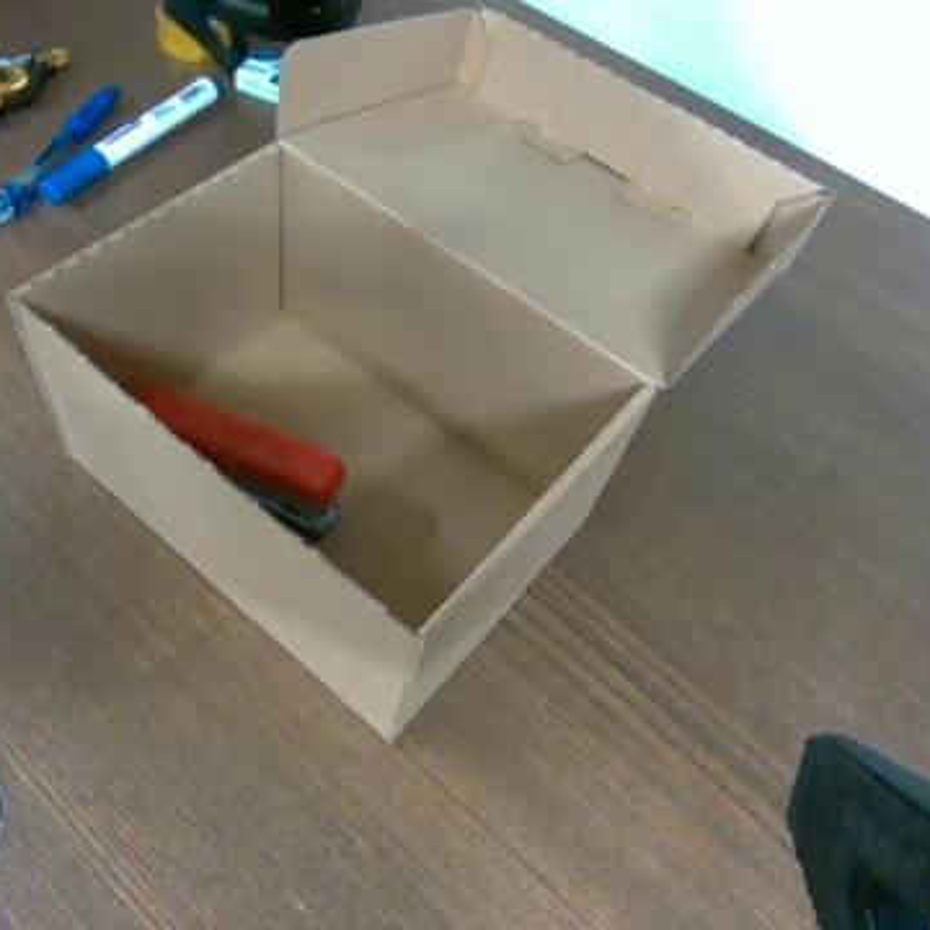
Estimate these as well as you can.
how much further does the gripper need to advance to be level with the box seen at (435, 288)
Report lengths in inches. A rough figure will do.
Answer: 11 inches
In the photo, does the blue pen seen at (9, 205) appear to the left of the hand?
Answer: Yes
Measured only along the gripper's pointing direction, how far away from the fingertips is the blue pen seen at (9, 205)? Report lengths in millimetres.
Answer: 395 millimetres
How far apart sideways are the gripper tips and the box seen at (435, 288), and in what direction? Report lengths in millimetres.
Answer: 15 millimetres to the right
